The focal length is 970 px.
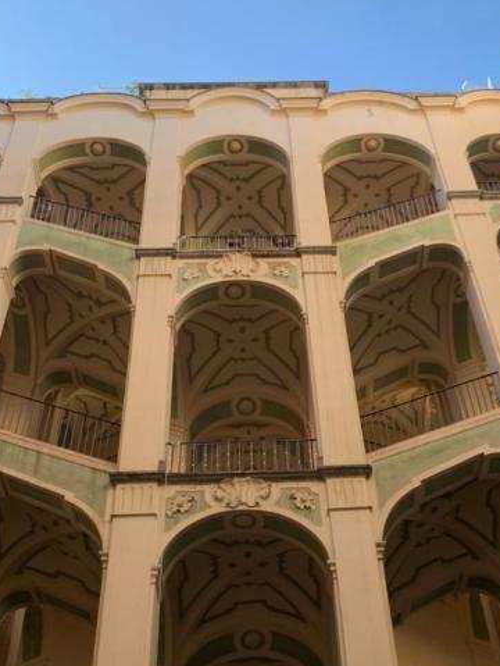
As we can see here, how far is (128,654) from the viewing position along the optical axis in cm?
1122

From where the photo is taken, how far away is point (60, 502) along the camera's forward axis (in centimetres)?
1318

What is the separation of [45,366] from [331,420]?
7.10 m

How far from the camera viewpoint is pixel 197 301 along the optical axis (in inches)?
657

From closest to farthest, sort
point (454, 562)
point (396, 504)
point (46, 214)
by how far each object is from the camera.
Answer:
point (396, 504), point (454, 562), point (46, 214)

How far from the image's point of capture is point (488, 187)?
64.4 feet

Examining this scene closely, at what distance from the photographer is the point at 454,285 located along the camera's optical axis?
60.9ft

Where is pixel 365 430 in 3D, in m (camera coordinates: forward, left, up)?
(19.33, -2.33, -1.95)

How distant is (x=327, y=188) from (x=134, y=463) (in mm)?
9705

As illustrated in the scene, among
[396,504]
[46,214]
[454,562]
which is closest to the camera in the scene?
[396,504]

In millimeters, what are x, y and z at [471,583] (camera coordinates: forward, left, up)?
(15607, -3642, -4104)

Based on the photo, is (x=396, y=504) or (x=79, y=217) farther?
(x=79, y=217)

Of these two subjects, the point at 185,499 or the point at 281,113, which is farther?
the point at 281,113

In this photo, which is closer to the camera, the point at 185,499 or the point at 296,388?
the point at 185,499

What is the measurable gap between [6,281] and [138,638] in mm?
7513

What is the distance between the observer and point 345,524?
1262 cm

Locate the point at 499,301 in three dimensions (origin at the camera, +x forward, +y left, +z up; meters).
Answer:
(15.83, -4.07, 0.52)

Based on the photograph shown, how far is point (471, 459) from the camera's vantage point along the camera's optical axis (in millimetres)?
13432

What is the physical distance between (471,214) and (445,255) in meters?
0.98

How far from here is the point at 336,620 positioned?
1168 cm

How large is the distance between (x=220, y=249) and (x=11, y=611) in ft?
23.2

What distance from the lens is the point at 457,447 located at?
13.6m

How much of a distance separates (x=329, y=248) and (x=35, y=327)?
590 cm
